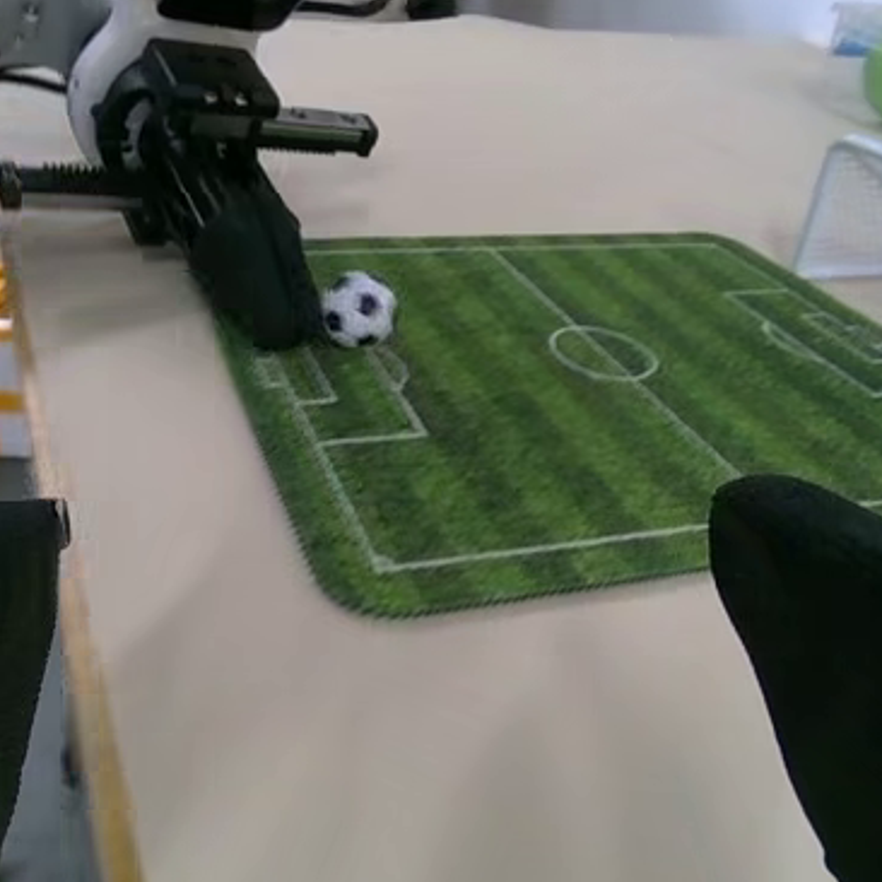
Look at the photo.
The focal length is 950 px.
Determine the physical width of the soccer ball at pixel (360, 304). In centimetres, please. Approx. 2.1 centimetres
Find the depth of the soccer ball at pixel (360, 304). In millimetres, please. Approx. 283 millimetres
